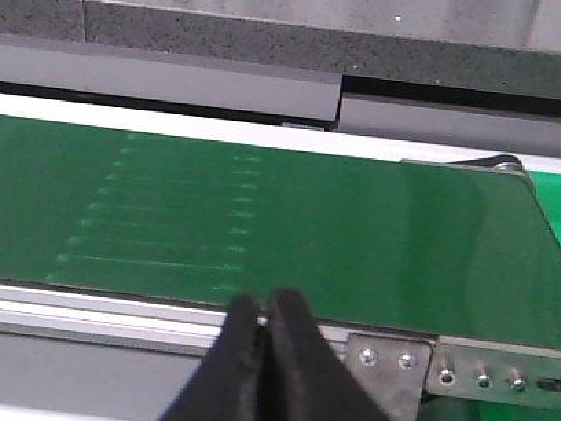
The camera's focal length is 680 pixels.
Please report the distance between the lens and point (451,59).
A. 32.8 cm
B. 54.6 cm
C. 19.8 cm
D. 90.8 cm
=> B.
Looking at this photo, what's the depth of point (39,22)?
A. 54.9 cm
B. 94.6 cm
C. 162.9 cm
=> A.
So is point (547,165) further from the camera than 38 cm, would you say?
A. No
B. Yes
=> B.
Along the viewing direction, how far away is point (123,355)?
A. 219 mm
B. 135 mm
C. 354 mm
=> C.
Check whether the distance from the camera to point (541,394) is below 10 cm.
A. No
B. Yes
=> A.
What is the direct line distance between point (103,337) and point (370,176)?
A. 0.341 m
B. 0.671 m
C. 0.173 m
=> C.
